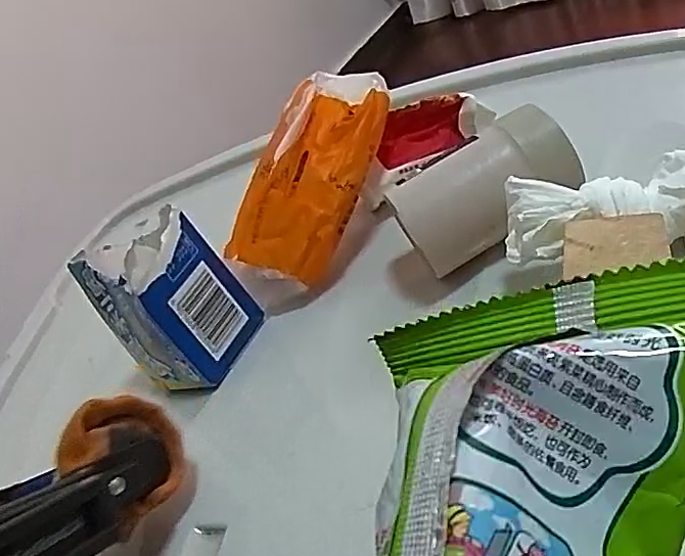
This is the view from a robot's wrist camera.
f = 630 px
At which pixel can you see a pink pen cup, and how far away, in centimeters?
No pink pen cup in this image
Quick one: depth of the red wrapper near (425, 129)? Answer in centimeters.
32.7
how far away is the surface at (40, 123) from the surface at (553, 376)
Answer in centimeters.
94.0
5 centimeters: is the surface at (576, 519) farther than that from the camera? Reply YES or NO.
YES
